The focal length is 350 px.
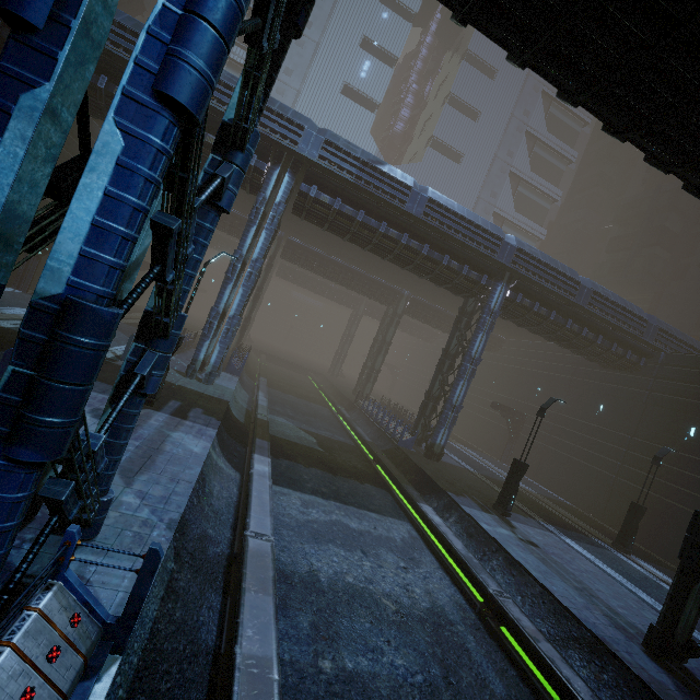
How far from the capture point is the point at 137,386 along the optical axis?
5.15 meters

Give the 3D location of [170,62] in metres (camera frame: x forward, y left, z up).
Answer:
(2.67, 1.37, 2.19)

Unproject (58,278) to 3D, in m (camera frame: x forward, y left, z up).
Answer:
(2.65, 2.21, 0.54)

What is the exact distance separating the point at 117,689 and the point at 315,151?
18.7m

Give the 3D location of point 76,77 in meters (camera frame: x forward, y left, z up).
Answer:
(2.71, 2.12, 2.11)

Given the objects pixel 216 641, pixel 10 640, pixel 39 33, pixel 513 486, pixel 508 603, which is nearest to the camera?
pixel 39 33

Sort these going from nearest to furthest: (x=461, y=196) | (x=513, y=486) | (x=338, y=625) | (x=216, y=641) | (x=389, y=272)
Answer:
1. (x=216, y=641)
2. (x=338, y=625)
3. (x=513, y=486)
4. (x=389, y=272)
5. (x=461, y=196)

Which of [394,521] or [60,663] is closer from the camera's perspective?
[60,663]

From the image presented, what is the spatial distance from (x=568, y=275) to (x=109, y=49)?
25.3m

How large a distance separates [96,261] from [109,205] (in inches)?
17.7

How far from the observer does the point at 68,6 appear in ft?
8.27

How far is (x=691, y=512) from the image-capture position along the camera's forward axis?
1894cm

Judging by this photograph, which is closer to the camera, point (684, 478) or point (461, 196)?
point (684, 478)

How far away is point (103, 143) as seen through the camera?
264 centimetres

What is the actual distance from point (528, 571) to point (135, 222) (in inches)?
515

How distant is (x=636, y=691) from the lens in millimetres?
7355

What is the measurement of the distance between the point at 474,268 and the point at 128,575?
20059 mm

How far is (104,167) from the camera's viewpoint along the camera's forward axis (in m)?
2.66

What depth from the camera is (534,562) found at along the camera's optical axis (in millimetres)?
11414

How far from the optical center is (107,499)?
207 inches

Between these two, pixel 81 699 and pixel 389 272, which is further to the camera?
pixel 389 272

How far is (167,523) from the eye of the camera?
20.8 feet

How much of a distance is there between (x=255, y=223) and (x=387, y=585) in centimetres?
1567
